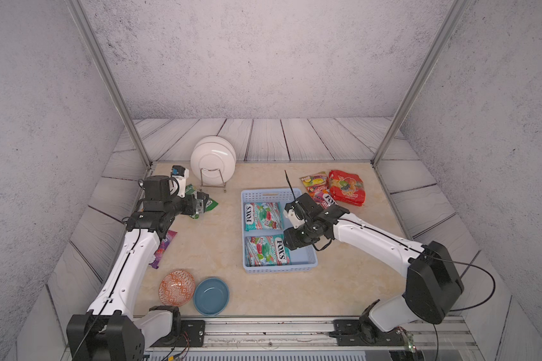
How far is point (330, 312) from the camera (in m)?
0.791
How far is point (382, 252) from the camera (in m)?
0.498
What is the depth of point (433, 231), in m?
0.893
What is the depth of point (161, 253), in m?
0.906
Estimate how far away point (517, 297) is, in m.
0.616
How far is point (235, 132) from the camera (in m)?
1.130
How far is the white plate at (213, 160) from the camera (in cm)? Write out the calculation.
Physical size ≈ 21.9 cm
Opposite edges: (213, 136), (213, 185)
Size in pixels = 185 − 136 = 49 px
Focal length ≈ 240 px
Depth = focal length × physical size ÷ size in pixels = 240 × 21.9 ÷ 49 = 107.3 cm
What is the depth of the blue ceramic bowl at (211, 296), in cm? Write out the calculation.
Physical size ≈ 11.7 cm
Opposite edges: (193, 296), (229, 296)
Size in pixels = 229 − 193 = 36 px
Depth = focal length × physical size ÷ size in pixels = 240 × 11.7 ÷ 36 = 78.0 cm
